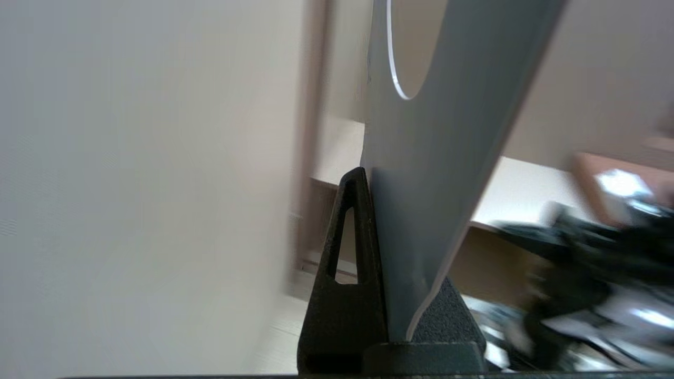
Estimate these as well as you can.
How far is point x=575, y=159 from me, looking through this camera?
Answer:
Approximately 116 centimetres.
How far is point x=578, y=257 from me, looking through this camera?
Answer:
Approximately 37 centimetres.
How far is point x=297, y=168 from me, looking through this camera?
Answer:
Approximately 96 centimetres.
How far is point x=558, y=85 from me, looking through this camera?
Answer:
Approximately 107 centimetres.
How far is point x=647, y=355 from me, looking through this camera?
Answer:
Approximately 39 centimetres.
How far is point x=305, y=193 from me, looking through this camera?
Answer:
Approximately 106 centimetres.
